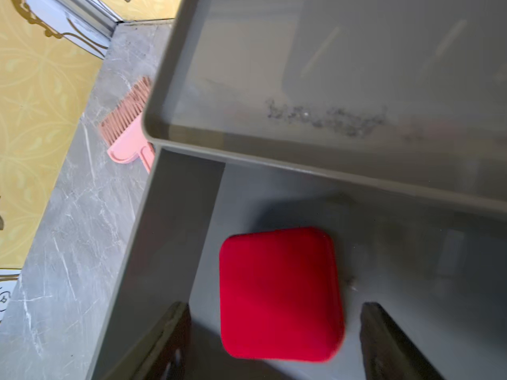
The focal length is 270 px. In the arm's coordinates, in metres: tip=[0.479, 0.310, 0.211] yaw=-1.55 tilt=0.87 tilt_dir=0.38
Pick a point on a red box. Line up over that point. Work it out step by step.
Red box: at (279, 296)
Going straight down, the gripper lands at: (289, 309)
Gap right in the picture ≈ -0.004 m
Gap up in the picture ≈ 0.005 m
Picture right, in the arm's axes = (cos(yaw), sin(yaw)) = (cos(-1.55), sin(-1.55)) = (0.021, -1.000)
Picture up, in the arm's axes = (-sin(yaw), cos(yaw)) = (1.000, 0.021)
Move = gap right * picture right + gap up * picture up = -0.004 * (0.021, -1.000) + 0.005 * (1.000, 0.021) = (0.005, 0.004) m
Target = tip + move = (0.479, 0.310) + (0.005, 0.004) = (0.484, 0.314) m
Length of the move = sqrt(0.005^2 + 0.004^2) = 0.006 m
Already lined up (within 0.02 m)? 0.006 < 0.02, so yes
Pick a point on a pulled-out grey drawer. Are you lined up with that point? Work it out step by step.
Pulled-out grey drawer: at (169, 238)
Going straight down, the gripper lands at: (289, 309)
Gap right in the picture ≈ -0.067 m
Gap up in the picture ≈ 0.028 m
Picture right, in the arm's axes = (cos(yaw), sin(yaw)) = (cos(-1.55), sin(-1.55)) = (0.021, -1.000)
Picture up, in the arm's axes = (-sin(yaw), cos(yaw)) = (1.000, 0.021)
Move = gap right * picture right + gap up * picture up = -0.067 * (0.021, -1.000) + 0.028 * (1.000, 0.021) = (0.027, 0.068) m
Target = tip + move = (0.479, 0.310) + (0.027, 0.068) = (0.506, 0.378) m
Length of the move = sqrt(0.027^2 + 0.068^2) = 0.073 m
Lined up (within 0.02 m)? 0.073 >= 0.02, so no
